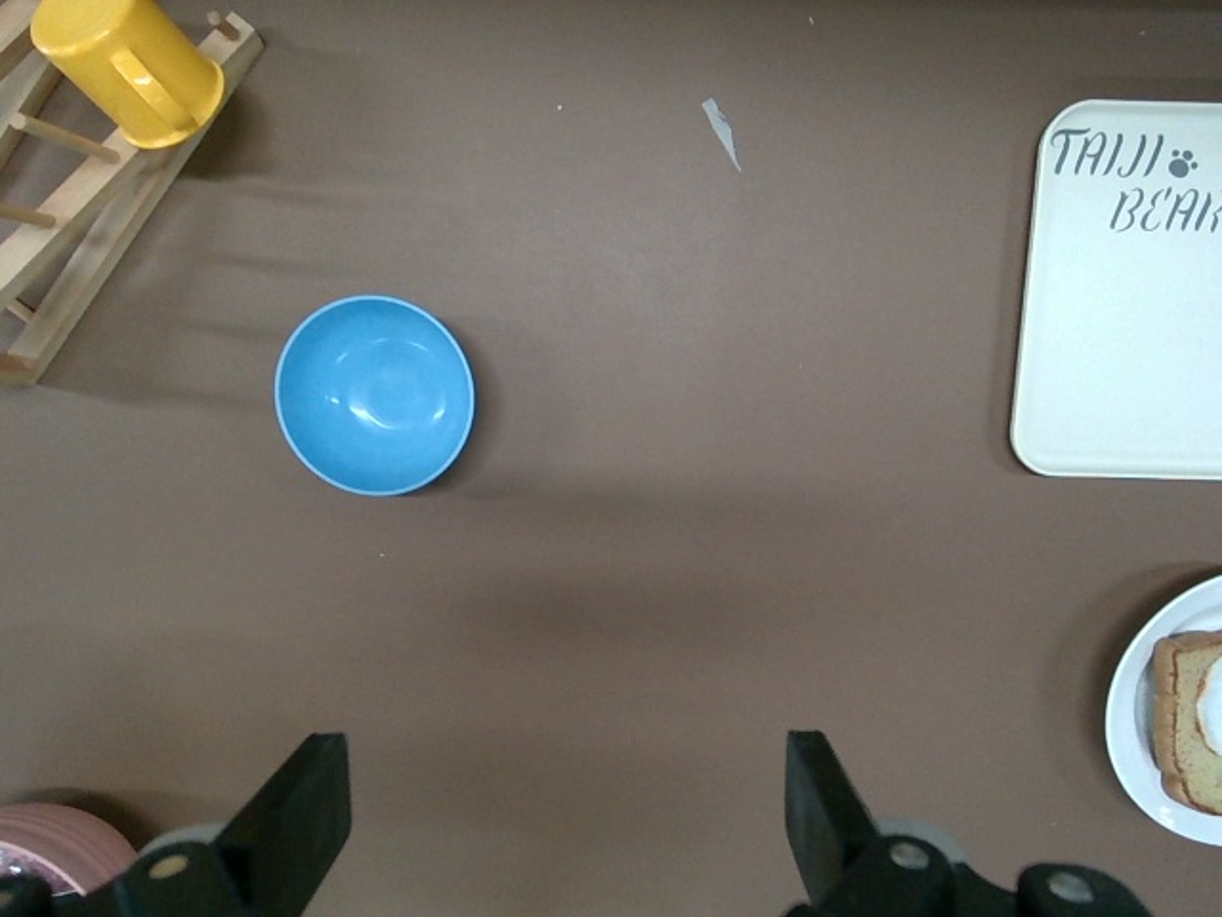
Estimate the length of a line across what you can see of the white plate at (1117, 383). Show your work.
Physical size: about 26.7 cm
Opposite edges: (1116, 102), (1116, 476)
Size in pixels = 476 - 102 = 374 px
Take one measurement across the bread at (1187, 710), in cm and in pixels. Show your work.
Physical size: about 12.6 cm
Opposite edges: (1187, 633), (1187, 805)
Size in pixels = 805 - 633 = 172 px
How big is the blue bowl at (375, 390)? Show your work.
Physical size: about 13.5 cm
Opposite edges: (302, 323), (445, 467)
Size in pixels = sqrt((445 - 302)^2 + (467 - 323)^2) = 203 px
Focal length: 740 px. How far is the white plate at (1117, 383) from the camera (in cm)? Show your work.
Distance from the camera = focal length * physical size / size in pixels = 740 * 26.7 / 374 = 52.8 cm
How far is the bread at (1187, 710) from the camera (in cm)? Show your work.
Distance from the camera = focal length * physical size / size in pixels = 740 * 12.6 / 172 = 54.2 cm
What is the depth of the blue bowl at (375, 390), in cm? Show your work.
Distance from the camera = focal length * physical size / size in pixels = 740 * 13.5 / 203 = 49.2 cm
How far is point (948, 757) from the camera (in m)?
0.59
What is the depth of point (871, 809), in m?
0.59
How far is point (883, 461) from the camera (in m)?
0.55
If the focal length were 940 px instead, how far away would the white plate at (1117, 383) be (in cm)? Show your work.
Distance from the camera = focal length * physical size / size in pixels = 940 * 26.7 / 374 = 67.1 cm
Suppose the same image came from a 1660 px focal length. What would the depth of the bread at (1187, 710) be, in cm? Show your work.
Distance from the camera = focal length * physical size / size in pixels = 1660 * 12.6 / 172 = 121.6 cm
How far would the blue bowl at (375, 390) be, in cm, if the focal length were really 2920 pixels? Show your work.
Distance from the camera = focal length * physical size / size in pixels = 2920 * 13.5 / 203 = 194.2 cm
